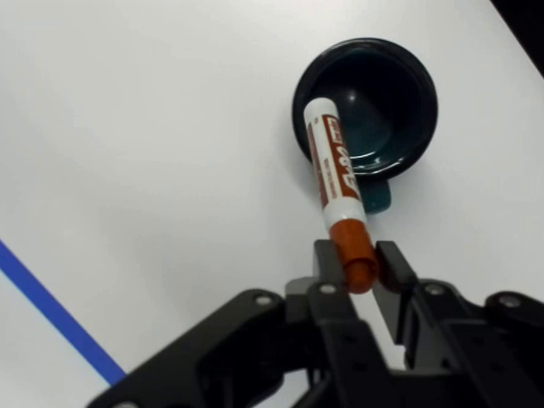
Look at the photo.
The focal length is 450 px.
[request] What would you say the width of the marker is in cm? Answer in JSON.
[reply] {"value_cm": 1.7}
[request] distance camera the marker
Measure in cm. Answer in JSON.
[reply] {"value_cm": 21.3}
